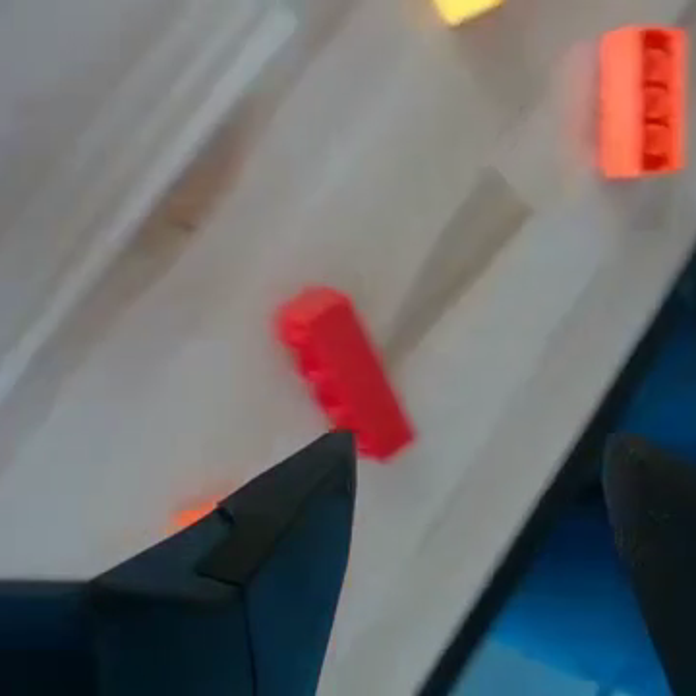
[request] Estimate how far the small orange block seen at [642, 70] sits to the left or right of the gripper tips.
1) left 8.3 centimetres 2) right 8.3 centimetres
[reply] 2)
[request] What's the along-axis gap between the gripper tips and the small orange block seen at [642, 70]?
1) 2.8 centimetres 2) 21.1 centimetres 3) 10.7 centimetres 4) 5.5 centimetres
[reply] 2)
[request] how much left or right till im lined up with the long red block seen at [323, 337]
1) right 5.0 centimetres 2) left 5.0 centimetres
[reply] 2)
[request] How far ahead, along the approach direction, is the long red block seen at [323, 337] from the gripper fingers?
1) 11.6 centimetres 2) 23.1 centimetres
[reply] 1)
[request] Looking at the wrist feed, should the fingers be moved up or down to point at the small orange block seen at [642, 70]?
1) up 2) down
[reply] 1)
